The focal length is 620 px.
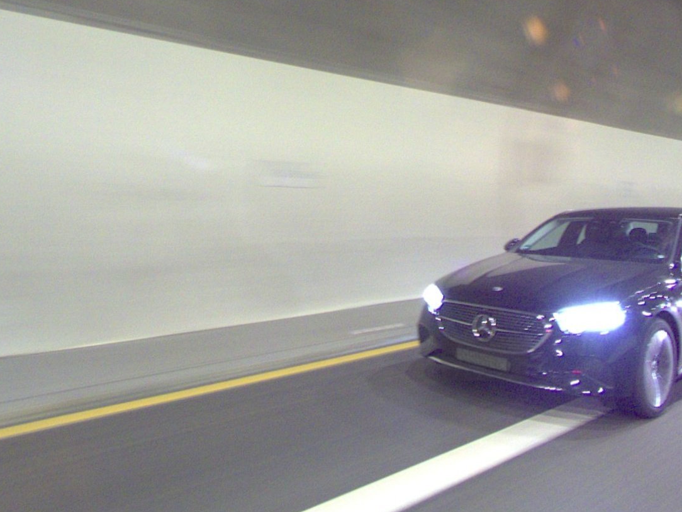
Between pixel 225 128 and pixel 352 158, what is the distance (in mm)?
2082

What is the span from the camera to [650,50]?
12.6 m

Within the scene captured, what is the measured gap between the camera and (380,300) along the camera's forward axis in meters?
8.55

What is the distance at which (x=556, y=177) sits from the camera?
40.3 ft

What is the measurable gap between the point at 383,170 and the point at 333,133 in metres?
1.10

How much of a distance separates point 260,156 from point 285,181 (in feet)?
1.56

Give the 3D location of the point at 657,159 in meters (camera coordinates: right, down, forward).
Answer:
(7.67, -2.28, 15.36)

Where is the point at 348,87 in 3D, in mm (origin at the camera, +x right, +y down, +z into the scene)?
(87, -2149, 8177)

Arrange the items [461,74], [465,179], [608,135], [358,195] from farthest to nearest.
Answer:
1. [608,135]
2. [465,179]
3. [461,74]
4. [358,195]

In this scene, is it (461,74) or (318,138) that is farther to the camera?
(461,74)

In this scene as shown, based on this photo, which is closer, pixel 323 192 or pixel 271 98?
pixel 271 98

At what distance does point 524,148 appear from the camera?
11.4m

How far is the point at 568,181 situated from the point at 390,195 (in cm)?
522

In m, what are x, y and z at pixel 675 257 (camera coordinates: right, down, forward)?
(2.78, 0.01, 5.34)

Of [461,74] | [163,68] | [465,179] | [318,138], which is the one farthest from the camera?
[465,179]

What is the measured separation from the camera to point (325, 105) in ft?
26.3

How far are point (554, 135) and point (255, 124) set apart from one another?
6.89 metres

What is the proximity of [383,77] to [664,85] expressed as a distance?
28.7ft

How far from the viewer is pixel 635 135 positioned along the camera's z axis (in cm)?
1413

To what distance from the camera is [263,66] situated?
7.19 m

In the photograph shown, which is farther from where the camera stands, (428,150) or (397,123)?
(428,150)

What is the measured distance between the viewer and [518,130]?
11.1 metres

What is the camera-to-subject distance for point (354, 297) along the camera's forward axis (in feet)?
27.1
